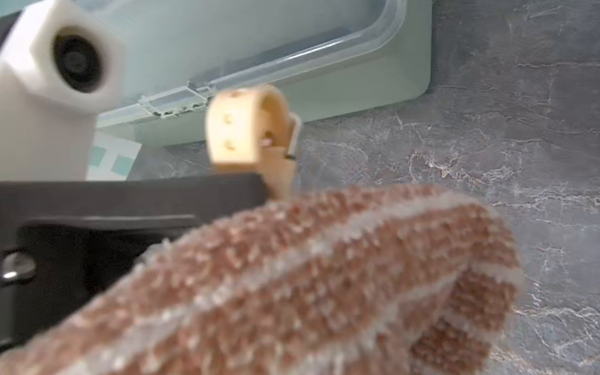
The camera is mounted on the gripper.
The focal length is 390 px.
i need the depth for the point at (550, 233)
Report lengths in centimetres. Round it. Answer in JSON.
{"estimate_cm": 27}
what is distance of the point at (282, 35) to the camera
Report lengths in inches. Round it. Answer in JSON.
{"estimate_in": 11}
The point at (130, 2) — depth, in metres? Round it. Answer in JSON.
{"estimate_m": 0.27}
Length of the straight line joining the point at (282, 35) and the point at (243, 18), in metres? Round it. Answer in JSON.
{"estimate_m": 0.03}
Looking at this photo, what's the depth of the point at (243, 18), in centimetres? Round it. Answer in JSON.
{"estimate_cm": 28}
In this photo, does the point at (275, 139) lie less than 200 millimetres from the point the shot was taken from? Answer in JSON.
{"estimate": true}
